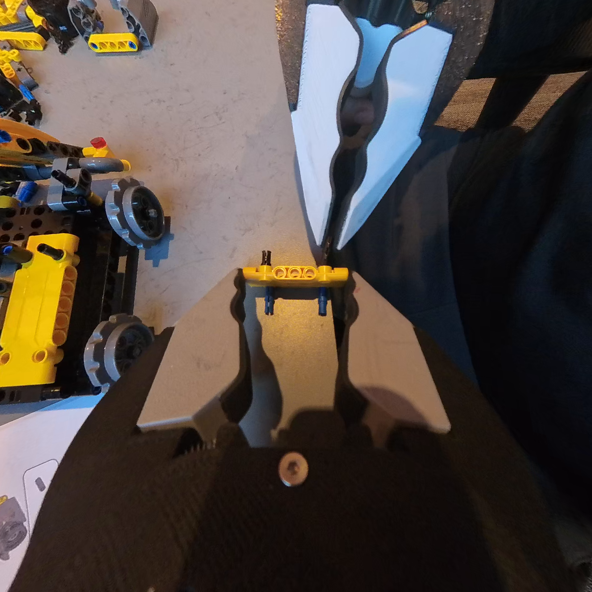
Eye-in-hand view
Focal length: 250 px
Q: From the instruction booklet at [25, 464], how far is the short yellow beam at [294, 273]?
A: 0.179 m
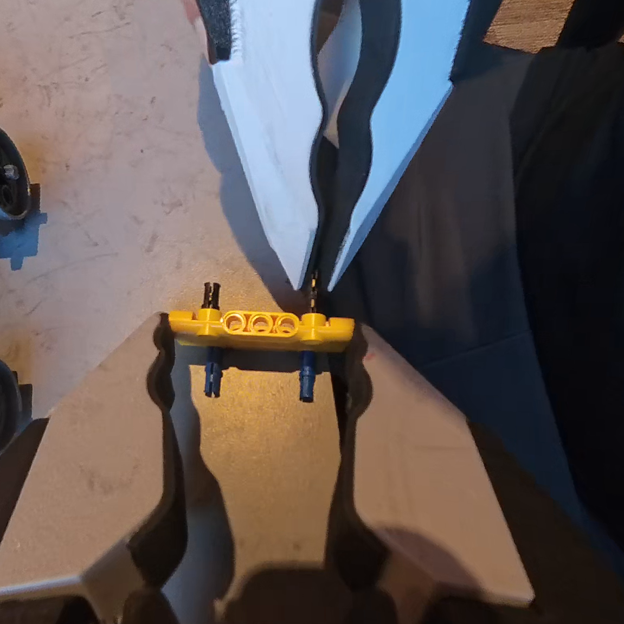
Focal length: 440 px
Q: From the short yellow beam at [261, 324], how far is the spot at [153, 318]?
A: 0.032 m
